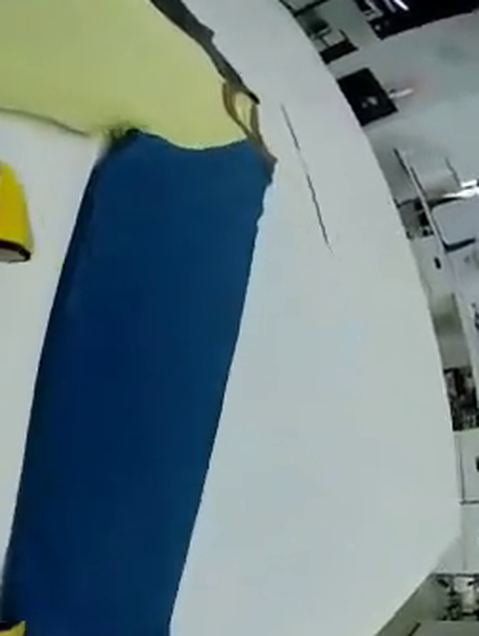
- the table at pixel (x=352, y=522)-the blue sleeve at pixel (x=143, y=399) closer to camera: the blue sleeve
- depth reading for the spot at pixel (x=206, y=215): 30.4 cm
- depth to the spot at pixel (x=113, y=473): 17.0 cm
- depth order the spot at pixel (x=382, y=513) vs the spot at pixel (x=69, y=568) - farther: the spot at pixel (x=382, y=513)
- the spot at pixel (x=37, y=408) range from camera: 15.6 cm
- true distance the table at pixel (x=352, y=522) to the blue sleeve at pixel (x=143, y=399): 26.9 cm
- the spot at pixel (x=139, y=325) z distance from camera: 21.7 cm
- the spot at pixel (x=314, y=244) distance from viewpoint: 47.5 cm
